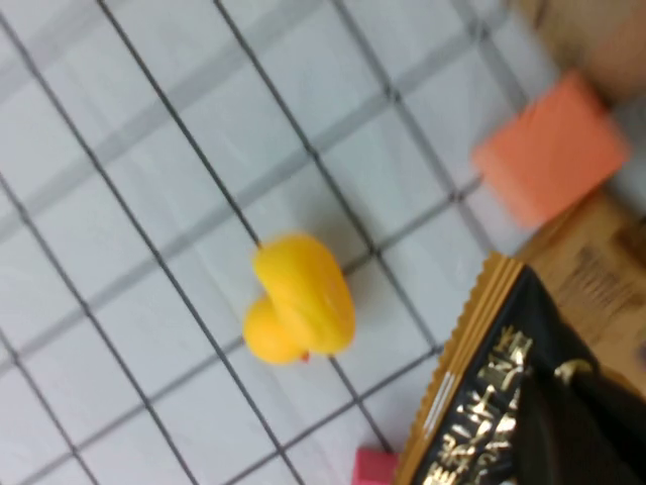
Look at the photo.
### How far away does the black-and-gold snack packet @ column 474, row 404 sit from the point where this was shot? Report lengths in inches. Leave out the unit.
4.5

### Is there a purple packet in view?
No

